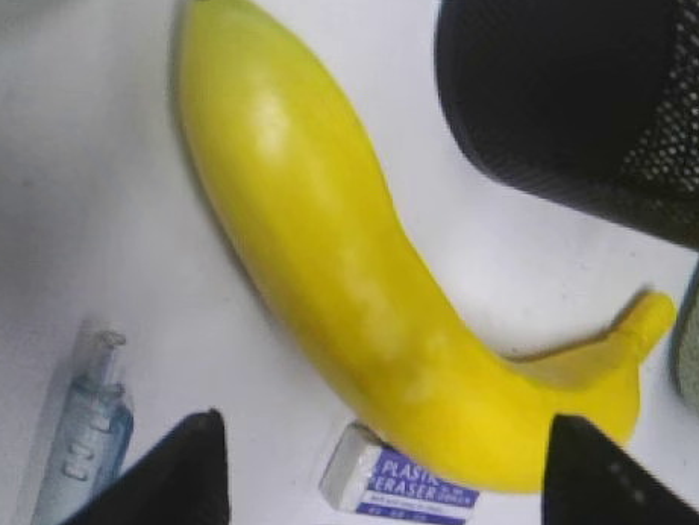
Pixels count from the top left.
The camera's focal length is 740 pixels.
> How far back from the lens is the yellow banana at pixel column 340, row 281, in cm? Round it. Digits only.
15
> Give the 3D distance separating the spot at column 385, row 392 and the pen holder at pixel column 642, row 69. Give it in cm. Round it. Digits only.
9
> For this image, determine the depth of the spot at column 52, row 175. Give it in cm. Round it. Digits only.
15
